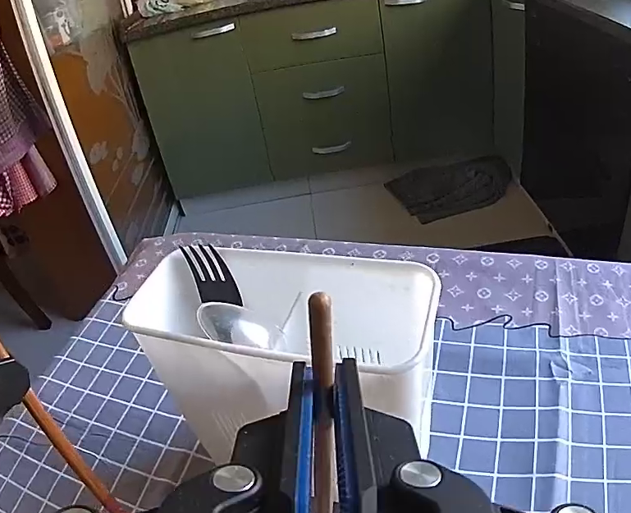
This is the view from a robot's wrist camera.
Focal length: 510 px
How much distance separates the camera from the tabletop at [566, 413] in cm?
Answer: 31
Please determine whether the white caddy at [400, 291] is closer to the camera than pixel [68, 239]. (Y/N)
Answer: Y.
What distance is pixel [258, 375] from the camera at in cm?
Answer: 21
What's the depth to pixel [324, 91] in cm?
Answer: 174
Compare the depth of pixel [301, 41] and pixel [294, 195]; which is closer to the camera?
Answer: pixel [301, 41]
Pixel [128, 41] — depth in cm?
Answer: 153
